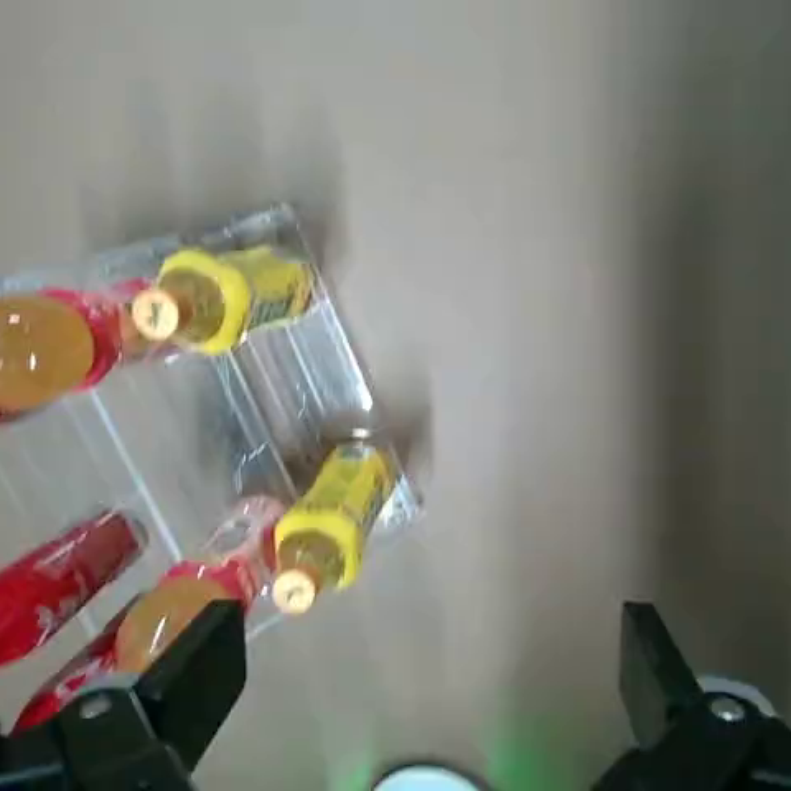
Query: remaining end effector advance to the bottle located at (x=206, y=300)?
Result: about 25.7 centimeters
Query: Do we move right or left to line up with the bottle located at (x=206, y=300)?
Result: left
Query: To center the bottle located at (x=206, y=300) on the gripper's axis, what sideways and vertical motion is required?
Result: left: 16.3 centimeters, up: 8.4 centimeters
